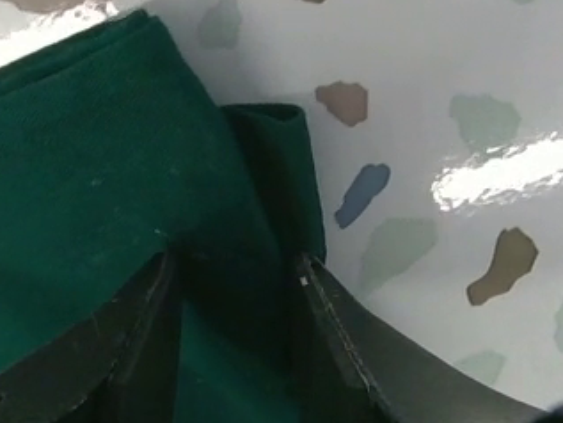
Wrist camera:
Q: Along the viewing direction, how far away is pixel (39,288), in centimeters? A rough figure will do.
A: 16 centimeters
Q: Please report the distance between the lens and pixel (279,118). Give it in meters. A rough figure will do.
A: 0.14 meters
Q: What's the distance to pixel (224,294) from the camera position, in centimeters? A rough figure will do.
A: 15 centimeters
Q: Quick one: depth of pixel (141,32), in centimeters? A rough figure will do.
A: 13 centimeters
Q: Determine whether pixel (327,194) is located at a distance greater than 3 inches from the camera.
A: yep
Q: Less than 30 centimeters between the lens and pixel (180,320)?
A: yep
